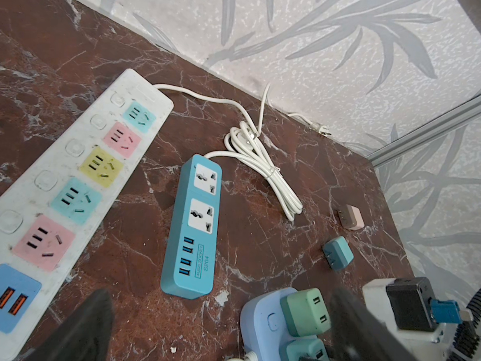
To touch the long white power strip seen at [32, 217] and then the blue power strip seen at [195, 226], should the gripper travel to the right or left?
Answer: Right.
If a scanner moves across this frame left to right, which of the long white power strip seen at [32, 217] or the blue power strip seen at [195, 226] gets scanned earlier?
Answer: The long white power strip.
